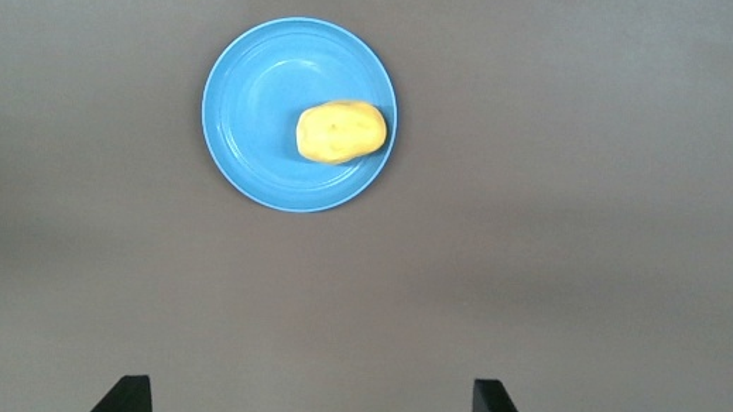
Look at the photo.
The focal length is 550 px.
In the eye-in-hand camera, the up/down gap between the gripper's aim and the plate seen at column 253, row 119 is 8.9 centimeters up.
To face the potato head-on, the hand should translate 0.3 centimeters to the right and 7.7 centimeters up.
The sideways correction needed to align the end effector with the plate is 9.2 centimeters to the left.
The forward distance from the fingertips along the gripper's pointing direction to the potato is 38.7 centimeters.
